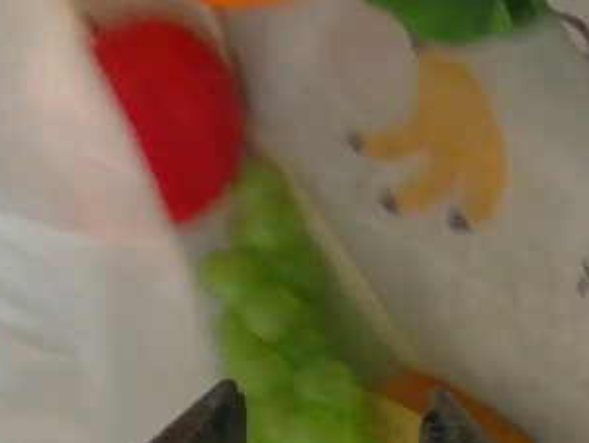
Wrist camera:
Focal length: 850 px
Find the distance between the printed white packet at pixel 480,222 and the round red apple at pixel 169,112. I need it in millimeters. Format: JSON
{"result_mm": 107}
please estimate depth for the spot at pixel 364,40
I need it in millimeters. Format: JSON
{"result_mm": 280}
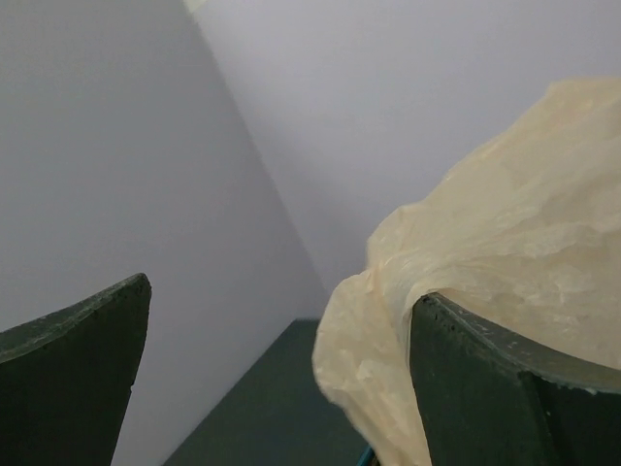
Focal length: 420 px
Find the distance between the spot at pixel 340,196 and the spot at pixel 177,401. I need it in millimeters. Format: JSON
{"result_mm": 395}
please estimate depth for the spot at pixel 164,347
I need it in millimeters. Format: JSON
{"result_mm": 571}
